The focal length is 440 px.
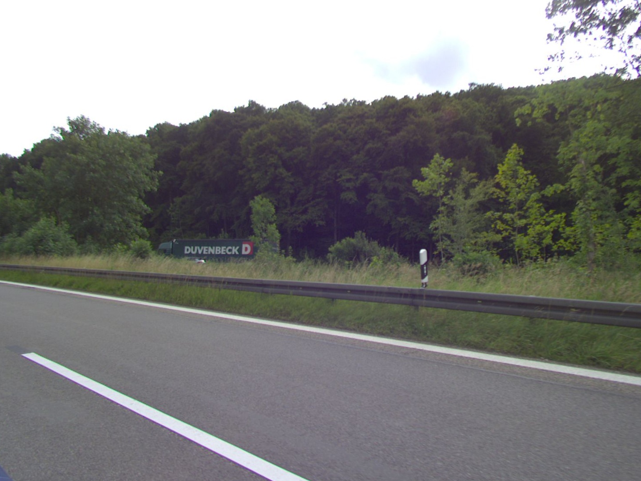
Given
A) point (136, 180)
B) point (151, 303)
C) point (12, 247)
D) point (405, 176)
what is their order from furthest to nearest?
point (405, 176) > point (136, 180) > point (12, 247) > point (151, 303)

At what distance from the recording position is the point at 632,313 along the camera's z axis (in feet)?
18.2

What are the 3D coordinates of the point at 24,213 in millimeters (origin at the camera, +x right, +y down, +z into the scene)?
(-26824, -2356, 40716)

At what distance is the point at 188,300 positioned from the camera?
37.7ft

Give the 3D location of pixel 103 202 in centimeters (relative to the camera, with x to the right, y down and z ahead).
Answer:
(-1763, -303, 3643)

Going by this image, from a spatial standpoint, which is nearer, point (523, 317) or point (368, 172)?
point (523, 317)

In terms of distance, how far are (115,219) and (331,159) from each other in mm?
42889

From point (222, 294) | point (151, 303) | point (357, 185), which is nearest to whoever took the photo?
point (222, 294)

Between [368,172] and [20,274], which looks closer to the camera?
[20,274]

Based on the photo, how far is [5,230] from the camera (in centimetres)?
3971

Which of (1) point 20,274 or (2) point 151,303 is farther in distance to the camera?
(1) point 20,274

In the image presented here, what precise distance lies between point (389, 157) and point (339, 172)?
29.2 ft

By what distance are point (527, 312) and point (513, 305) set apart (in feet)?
0.80

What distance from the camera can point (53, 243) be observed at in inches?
1121

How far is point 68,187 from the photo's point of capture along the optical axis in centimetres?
3697

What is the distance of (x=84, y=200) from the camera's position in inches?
1472

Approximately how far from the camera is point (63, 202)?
34.4m

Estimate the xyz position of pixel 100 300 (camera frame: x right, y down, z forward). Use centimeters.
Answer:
(-643, 172, 1311)

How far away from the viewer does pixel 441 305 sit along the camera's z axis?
7292mm

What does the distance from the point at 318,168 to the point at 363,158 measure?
8.09 metres

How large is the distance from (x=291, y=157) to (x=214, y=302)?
70192 mm

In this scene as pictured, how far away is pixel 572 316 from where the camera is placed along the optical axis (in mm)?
5958

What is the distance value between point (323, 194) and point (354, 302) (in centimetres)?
6905
